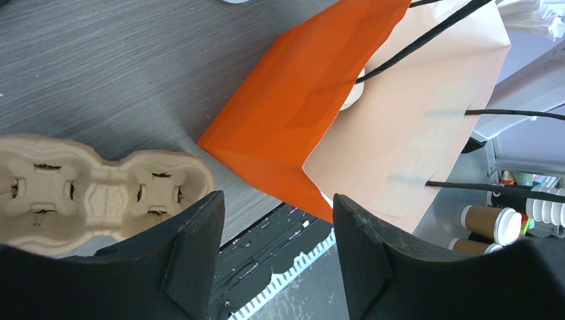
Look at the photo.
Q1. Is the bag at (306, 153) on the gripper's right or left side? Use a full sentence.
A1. With the gripper as reference, the bag sits to the right.

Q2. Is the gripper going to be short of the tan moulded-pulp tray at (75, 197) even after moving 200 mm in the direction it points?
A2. no

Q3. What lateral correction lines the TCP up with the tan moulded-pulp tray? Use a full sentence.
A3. Relative to the jaws, the side-to-side position of the tan moulded-pulp tray is 208 mm to the left.

